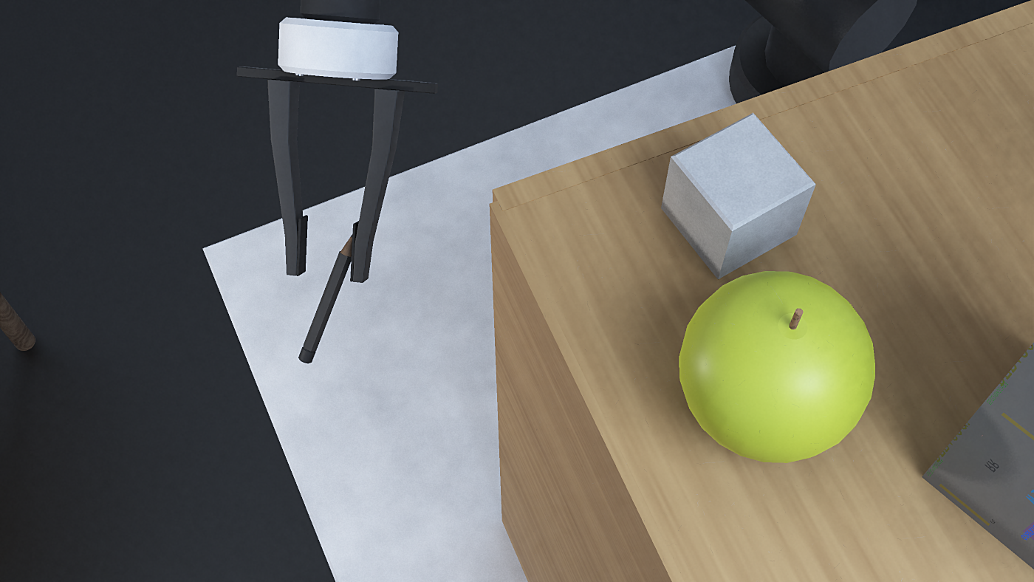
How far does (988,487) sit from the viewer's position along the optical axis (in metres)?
0.41

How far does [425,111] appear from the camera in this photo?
1894 mm

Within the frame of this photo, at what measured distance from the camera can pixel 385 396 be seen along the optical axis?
890 millimetres

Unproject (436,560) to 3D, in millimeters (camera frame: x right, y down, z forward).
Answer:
(-54, 181, 833)

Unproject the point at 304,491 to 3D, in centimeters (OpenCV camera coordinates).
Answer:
(-14.7, 13.9, 85.6)

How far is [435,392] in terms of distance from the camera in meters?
0.89

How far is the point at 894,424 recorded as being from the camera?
1.465ft

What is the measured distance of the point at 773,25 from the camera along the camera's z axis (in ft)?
3.06

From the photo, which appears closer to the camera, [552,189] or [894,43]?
[552,189]

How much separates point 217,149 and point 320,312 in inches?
45.91

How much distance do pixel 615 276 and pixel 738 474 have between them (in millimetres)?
90

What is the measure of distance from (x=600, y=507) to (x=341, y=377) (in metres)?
0.43

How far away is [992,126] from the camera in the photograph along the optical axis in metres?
0.51

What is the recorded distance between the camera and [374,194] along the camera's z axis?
74.2 centimetres

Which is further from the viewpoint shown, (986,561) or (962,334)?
(962,334)

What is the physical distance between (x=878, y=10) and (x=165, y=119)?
50.53 inches

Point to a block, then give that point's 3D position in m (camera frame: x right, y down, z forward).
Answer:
(735, 195), at (0.079, -0.035, 0.448)

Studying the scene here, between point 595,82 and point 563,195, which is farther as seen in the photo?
point 595,82
